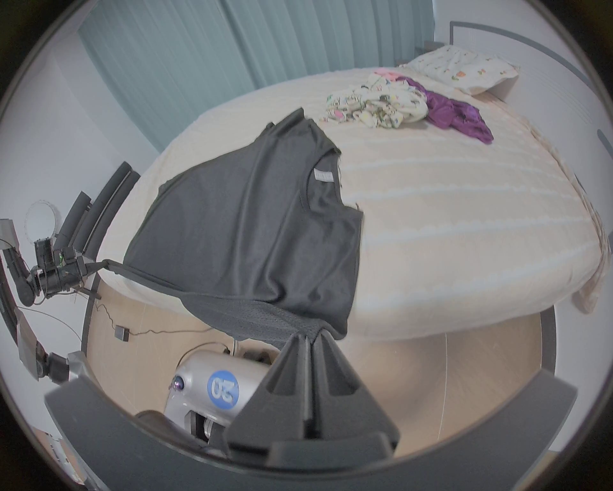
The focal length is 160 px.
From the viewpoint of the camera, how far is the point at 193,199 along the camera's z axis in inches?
13.56

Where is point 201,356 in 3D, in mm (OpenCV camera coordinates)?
(-297, 313, 368)

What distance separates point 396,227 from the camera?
203mm

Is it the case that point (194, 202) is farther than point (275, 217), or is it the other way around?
point (194, 202)

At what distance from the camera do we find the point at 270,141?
14.57 inches

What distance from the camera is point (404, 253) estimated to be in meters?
0.185

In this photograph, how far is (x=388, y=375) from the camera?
0.426 m

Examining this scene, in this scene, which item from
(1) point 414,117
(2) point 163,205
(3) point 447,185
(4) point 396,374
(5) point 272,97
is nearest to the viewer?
(3) point 447,185

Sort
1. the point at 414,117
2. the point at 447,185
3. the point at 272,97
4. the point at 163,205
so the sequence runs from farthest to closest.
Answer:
the point at 272,97 → the point at 163,205 → the point at 414,117 → the point at 447,185

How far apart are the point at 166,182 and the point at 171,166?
199 mm

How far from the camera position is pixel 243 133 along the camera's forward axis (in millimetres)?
476

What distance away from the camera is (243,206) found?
0.277m

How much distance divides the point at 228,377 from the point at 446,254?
49.6cm

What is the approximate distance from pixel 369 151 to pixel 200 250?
0.365 metres

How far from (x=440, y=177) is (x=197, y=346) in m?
1.009

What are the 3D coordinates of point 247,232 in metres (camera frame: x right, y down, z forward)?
(-0.092, -0.022, 0.254)

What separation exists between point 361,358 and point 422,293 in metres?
0.451

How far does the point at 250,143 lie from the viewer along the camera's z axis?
1.377ft

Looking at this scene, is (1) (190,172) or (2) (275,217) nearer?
(2) (275,217)

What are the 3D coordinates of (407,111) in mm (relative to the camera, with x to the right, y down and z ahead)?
(219, -292, 261)

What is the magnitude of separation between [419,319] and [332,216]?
0.178 metres

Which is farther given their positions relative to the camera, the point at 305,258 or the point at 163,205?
the point at 163,205

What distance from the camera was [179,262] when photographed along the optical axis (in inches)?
10.20
